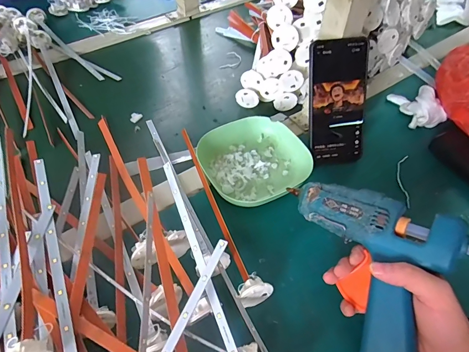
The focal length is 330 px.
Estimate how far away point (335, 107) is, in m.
0.437
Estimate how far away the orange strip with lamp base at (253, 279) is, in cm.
41.8
